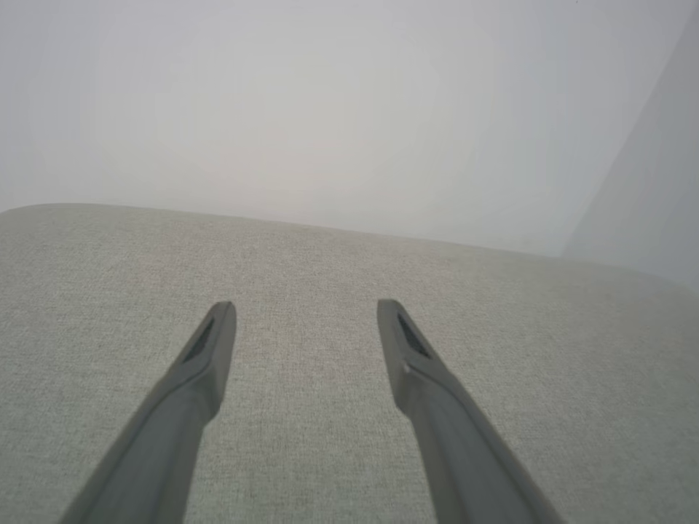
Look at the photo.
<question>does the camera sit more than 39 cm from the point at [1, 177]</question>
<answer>Yes</answer>
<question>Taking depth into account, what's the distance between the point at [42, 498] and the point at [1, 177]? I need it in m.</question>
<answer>0.667 m</answer>
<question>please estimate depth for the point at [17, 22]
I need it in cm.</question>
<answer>45.2 cm</answer>
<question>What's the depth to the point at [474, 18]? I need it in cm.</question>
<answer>57.4 cm</answer>
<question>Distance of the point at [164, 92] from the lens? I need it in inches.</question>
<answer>21.3 in</answer>
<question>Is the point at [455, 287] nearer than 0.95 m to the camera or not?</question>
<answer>Yes</answer>
